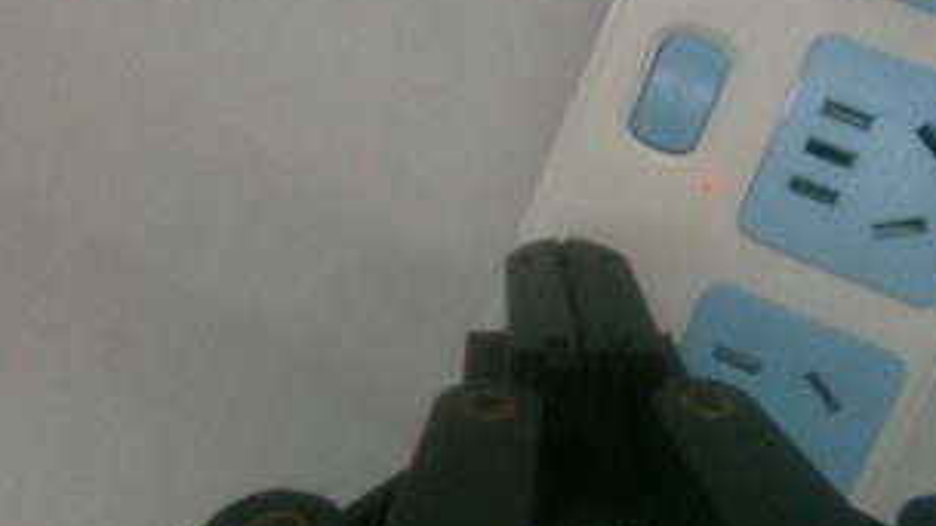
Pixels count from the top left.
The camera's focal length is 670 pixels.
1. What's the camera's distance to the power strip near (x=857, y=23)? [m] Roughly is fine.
Roughly 0.10 m from the viewpoint.
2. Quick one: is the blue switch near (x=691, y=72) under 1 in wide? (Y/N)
Y
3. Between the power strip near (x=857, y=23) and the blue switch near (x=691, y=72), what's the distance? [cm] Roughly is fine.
Around 3 cm, point to point.
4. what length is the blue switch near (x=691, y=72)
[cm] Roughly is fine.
It's about 2 cm long.
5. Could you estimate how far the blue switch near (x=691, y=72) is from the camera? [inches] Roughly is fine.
Its depth is about 4 in.
